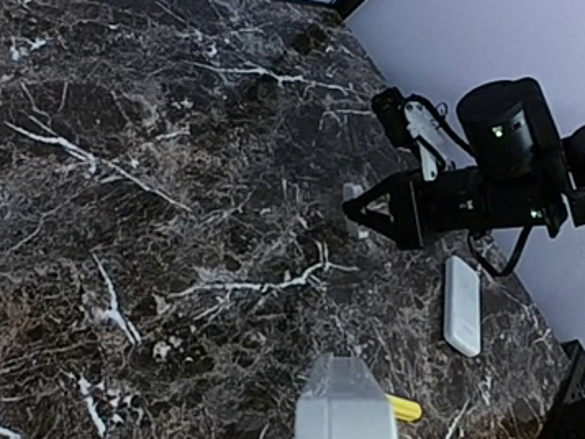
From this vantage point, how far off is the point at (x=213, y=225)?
Close to 48.0 centimetres.
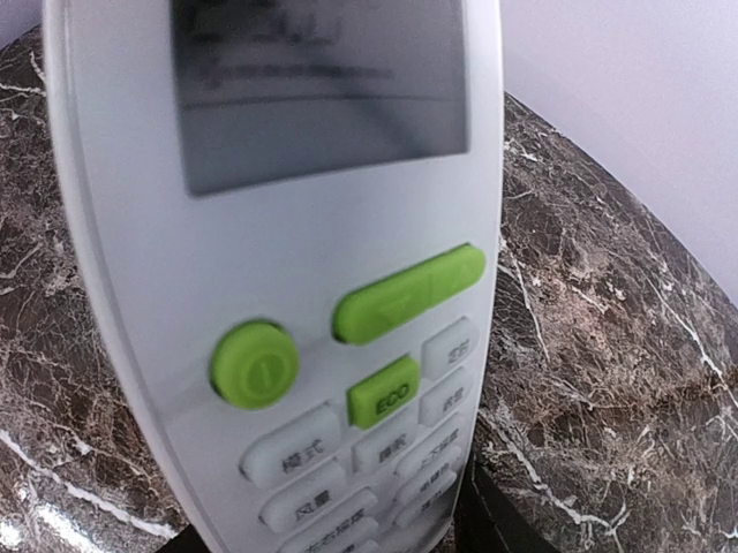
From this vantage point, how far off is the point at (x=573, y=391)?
Close to 25.5 centimetres.
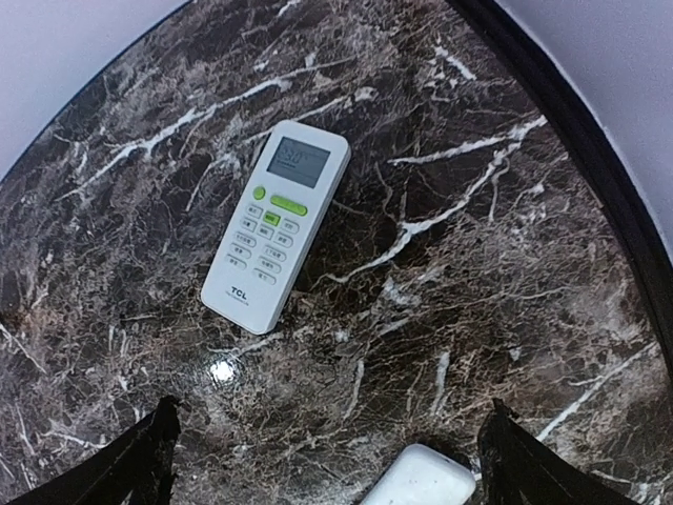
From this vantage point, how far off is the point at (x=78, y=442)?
Close to 27.4 centimetres.
